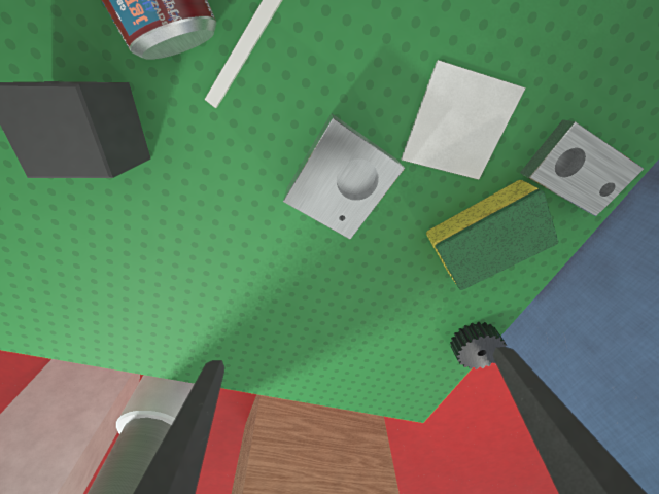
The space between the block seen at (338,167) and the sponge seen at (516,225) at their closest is 0.07 m.
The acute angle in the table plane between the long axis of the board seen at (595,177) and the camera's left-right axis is 26°.
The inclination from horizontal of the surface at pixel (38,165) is 0°.
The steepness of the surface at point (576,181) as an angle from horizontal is 0°.
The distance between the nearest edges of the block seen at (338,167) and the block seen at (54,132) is 0.11 m.
